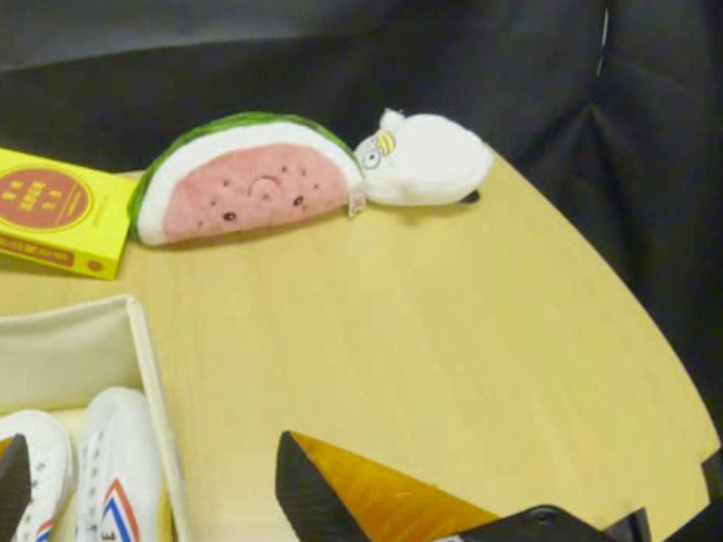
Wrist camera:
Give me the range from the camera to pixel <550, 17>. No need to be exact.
The depth of pixel <550, 17> is 877 mm.
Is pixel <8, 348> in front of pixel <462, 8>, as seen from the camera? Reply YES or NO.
YES.
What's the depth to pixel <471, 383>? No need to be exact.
Relative to the camera, pixel <471, 383> sits at a depth of 473 mm.
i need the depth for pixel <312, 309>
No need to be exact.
The range from the camera to pixel <312, 309> is 536 mm.
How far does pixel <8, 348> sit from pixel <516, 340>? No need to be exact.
The straight-line distance between pixel <516, 340> and pixel <8, 348> is 481 mm.
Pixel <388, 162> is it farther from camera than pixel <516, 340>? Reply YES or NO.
YES.
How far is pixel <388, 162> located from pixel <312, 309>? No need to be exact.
Going straight from pixel <388, 162> to pixel <312, 309> covers 262 mm.
